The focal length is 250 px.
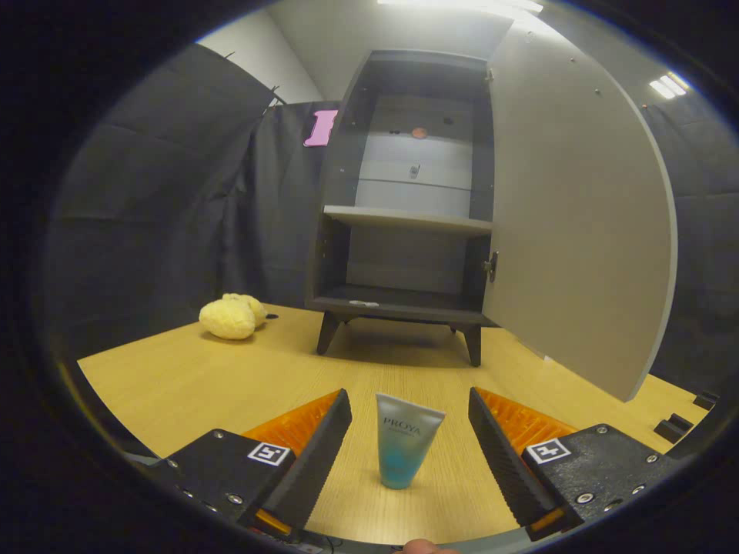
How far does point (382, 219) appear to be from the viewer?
0.475m

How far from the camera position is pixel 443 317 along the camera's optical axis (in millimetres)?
398

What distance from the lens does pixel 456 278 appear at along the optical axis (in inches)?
25.37

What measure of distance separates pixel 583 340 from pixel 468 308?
29.0 cm

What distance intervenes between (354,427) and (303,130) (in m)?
1.325

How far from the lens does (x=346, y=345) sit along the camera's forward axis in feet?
1.688

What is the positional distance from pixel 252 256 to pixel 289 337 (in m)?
0.604

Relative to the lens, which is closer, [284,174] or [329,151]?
[329,151]

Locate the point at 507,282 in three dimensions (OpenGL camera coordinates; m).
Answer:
(0.202, -0.008, -0.332)

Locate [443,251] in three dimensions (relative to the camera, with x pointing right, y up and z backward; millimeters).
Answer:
(195, 80, -647)

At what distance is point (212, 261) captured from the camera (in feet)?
3.021

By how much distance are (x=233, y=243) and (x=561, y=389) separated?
47.32 inches

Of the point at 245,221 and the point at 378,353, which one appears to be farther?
the point at 245,221

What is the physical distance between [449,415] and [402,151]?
78.6 cm

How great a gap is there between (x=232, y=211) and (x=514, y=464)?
3.998 feet

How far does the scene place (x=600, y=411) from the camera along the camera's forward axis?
202 millimetres

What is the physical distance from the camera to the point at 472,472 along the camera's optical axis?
0.159 m

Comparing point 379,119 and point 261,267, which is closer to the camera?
point 379,119

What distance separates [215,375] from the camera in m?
0.310

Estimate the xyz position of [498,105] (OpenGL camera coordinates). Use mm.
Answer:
(256, 448, -376)

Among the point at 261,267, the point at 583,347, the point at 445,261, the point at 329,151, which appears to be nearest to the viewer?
the point at 583,347

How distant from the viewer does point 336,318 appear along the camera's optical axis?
461mm

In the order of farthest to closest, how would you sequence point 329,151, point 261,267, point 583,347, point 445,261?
point 261,267 > point 445,261 > point 329,151 > point 583,347
